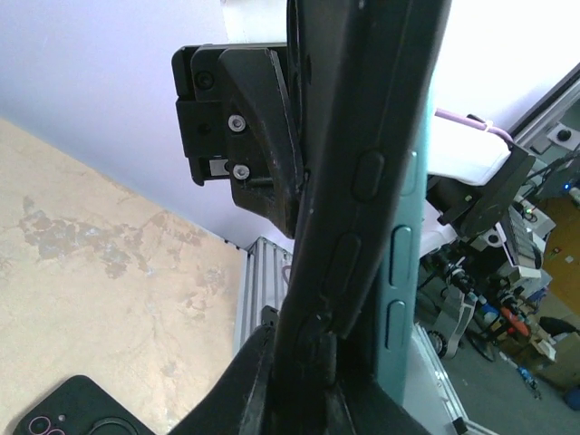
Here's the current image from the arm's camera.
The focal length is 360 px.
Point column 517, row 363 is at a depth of 395.0 cm.
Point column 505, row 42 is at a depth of 65.4 cm.
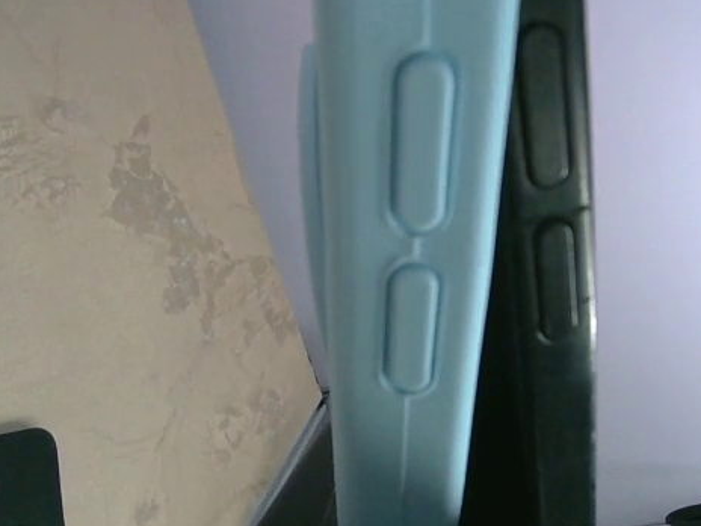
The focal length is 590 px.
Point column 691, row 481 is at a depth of 74.0 cm.
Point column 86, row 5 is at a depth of 47.6 cm.
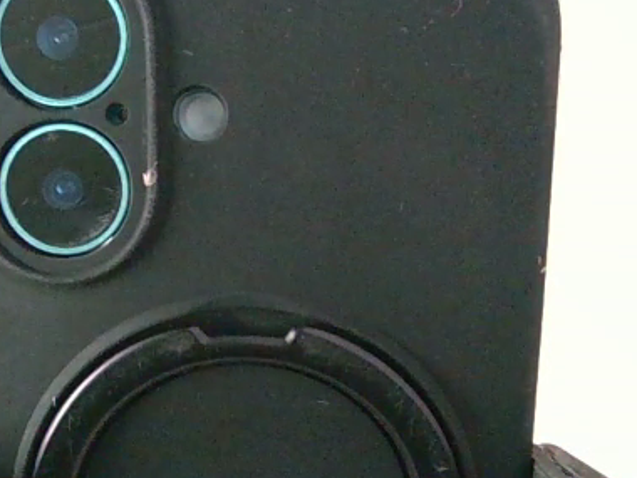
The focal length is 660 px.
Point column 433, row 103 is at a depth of 7.8 cm.
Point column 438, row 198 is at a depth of 7.9 cm.
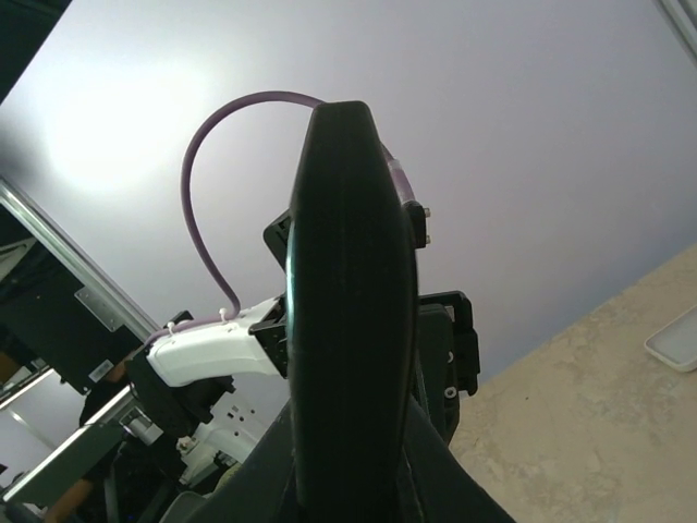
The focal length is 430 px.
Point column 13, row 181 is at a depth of 79.5 cm.
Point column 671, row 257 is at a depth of 71.7 cm.
